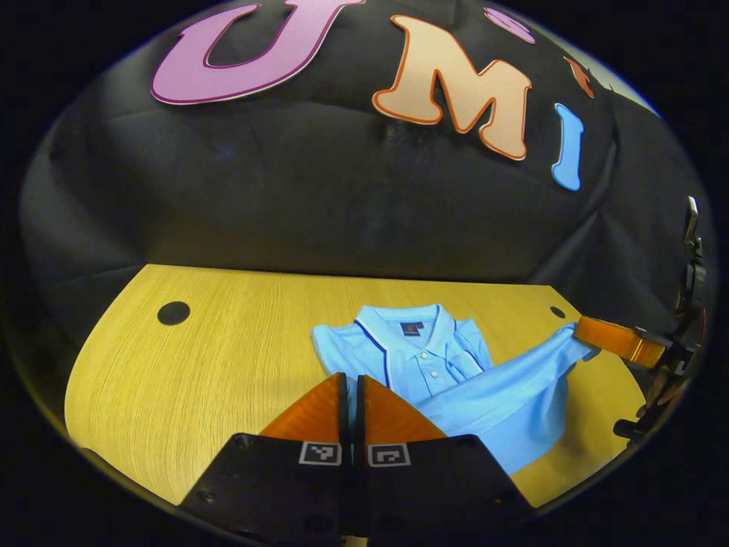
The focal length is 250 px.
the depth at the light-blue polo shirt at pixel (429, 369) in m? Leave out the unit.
0.276
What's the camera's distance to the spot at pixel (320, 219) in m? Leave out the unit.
0.362
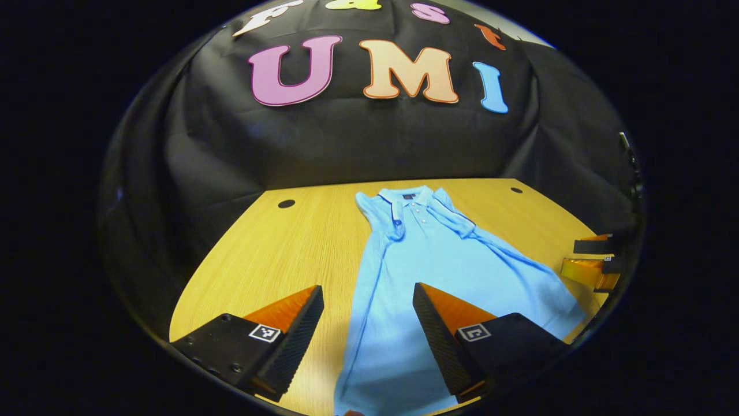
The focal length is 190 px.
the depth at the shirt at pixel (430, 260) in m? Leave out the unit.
0.279
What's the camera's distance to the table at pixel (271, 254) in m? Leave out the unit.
0.307
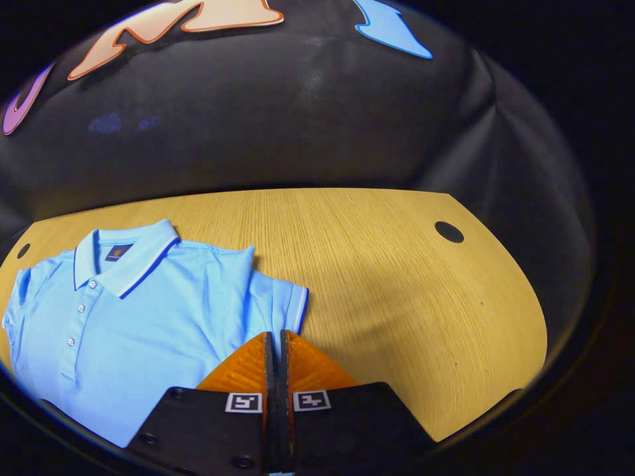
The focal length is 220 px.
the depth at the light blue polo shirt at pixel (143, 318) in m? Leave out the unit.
0.127
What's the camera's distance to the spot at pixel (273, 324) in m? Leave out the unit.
0.143
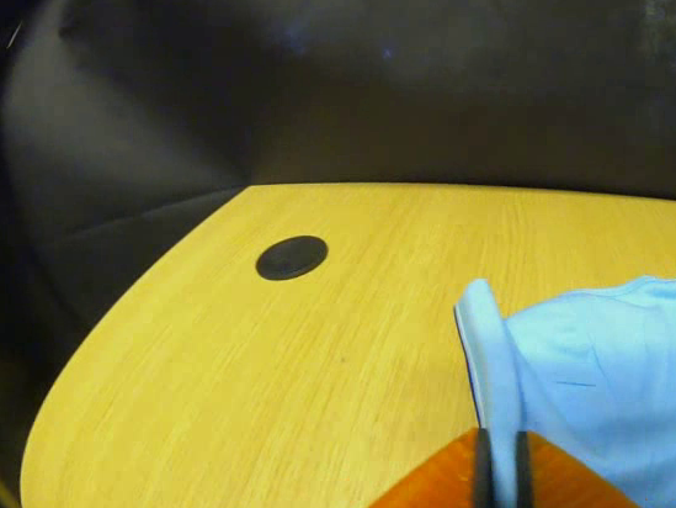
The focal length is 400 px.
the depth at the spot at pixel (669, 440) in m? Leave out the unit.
0.098
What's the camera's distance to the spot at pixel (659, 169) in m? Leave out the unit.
0.240
